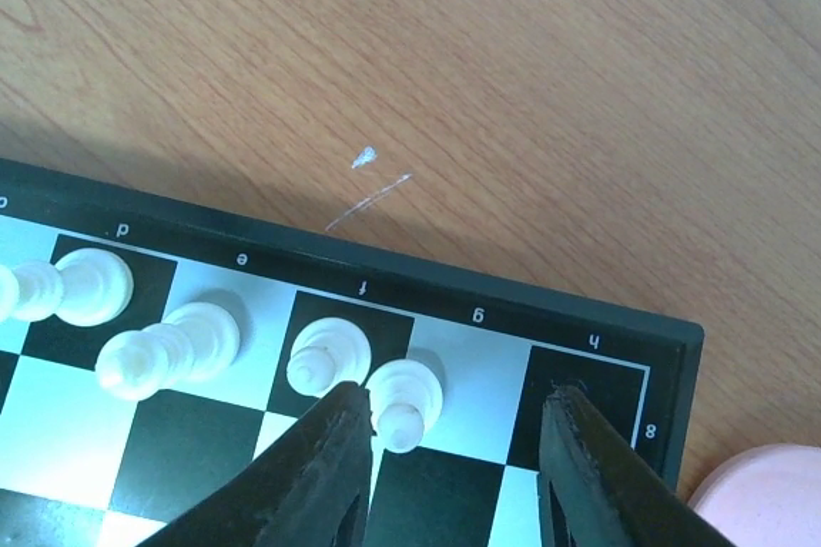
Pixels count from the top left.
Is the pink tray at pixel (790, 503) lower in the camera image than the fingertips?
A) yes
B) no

A

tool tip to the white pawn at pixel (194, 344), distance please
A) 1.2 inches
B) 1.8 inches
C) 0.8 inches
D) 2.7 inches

D

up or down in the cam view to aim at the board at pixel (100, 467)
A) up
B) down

B

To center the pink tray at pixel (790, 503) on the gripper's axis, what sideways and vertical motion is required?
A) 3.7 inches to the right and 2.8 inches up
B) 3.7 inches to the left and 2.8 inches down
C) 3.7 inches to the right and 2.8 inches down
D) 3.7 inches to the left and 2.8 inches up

C

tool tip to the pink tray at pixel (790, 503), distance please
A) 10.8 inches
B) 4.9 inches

B

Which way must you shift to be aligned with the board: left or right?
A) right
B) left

B

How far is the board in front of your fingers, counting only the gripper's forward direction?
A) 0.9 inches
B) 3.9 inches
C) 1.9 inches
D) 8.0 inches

A

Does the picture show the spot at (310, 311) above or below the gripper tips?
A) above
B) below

A

